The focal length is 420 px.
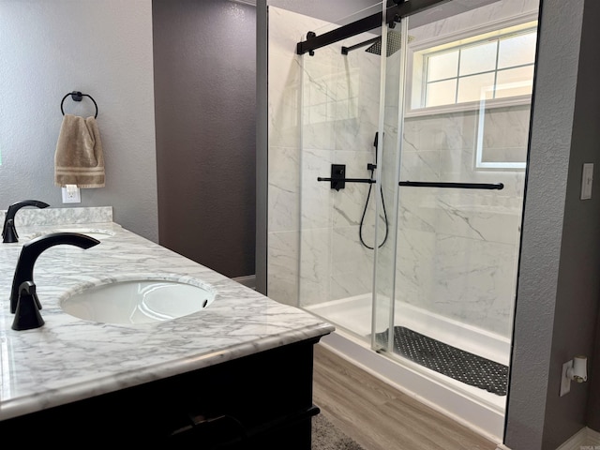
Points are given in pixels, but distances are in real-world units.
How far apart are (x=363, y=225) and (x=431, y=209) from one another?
0.49 metres

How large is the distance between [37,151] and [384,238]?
1841mm

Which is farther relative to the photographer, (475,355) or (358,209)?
(358,209)

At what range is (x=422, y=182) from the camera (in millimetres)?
2879

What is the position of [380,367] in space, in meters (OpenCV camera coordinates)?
(0.44, 0.78, 2.30)

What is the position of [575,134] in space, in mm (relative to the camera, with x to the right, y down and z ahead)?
(878, -289, 1353)

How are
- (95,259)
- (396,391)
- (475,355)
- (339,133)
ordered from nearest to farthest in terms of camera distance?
(95,259)
(396,391)
(475,355)
(339,133)

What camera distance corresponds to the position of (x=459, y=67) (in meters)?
2.78

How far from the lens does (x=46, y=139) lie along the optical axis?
1950 millimetres

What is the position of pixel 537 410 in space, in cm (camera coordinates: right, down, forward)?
(83, 65, 149)

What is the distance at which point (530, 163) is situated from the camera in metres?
1.44

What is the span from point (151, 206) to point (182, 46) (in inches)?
63.9

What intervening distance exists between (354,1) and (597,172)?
2.57 m

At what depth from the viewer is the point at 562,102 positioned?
1354 mm

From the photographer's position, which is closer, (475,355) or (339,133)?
(475,355)

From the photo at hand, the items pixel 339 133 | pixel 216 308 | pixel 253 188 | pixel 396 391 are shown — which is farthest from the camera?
pixel 253 188

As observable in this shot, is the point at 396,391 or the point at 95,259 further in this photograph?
the point at 396,391

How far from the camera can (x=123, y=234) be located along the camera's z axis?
179 centimetres

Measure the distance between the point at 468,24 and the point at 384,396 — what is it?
2.25 metres

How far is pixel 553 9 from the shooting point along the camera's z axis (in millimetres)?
1354

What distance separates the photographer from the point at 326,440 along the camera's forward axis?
177 cm

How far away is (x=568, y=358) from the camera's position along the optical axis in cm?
154

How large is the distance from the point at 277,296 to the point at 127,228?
1211mm
